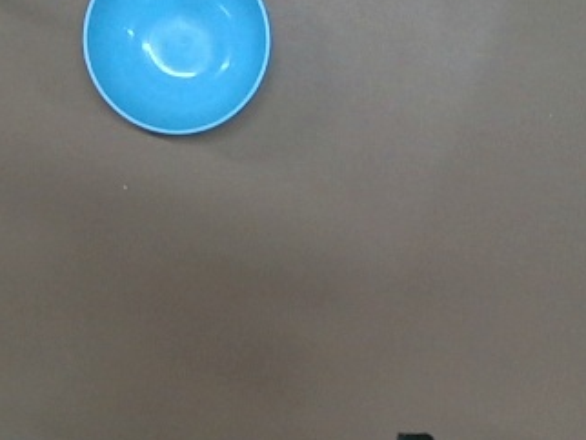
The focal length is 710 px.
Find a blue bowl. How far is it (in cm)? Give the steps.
Position in the image: (175, 20)
Opposite edges: (84, 39), (268, 39)
Size in pixels = 268 - 84 = 184 px
Real size ≈ 13.3 cm
Distance from the camera = focal length * real size / size in pixels = 710 * 13.3 / 184 = 51.3 cm
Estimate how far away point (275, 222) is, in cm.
57.5
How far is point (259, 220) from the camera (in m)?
0.575
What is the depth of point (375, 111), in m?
0.561
